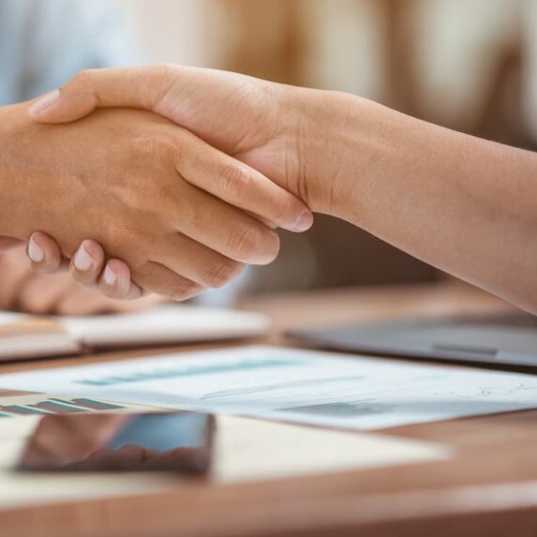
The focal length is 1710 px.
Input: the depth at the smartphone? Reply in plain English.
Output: From the lens, the smartphone is about 68.3 centimetres away.
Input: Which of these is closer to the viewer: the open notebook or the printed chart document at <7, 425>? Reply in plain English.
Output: Of the open notebook and the printed chart document at <7, 425>, the one in front from the camera's view is the printed chart document.
